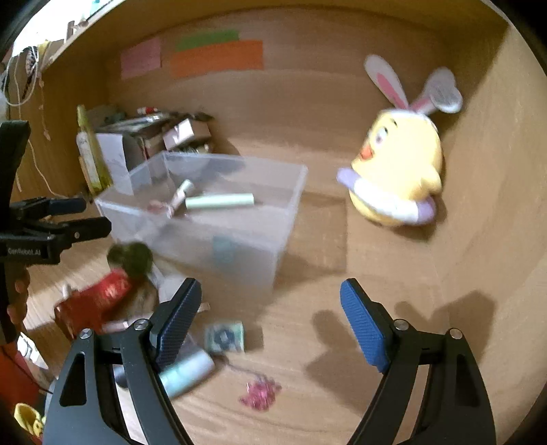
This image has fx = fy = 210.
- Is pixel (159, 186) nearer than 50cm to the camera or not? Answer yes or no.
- yes
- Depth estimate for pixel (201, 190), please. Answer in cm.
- The distance between the lens and pixel (201, 190) is 35.8cm.
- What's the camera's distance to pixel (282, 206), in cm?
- The distance from the camera to pixel (282, 206) is 33.0cm.
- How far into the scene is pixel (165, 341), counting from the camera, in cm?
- From the viewpoint of this photo, pixel (165, 341) is 6.3cm away.
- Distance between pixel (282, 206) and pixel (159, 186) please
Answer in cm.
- The straight-line distance between pixel (282, 206) and pixel (159, 186) is 22.0cm.
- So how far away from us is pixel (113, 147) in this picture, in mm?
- Relative to the camera, pixel (113, 147) sits at a depth of 303mm.
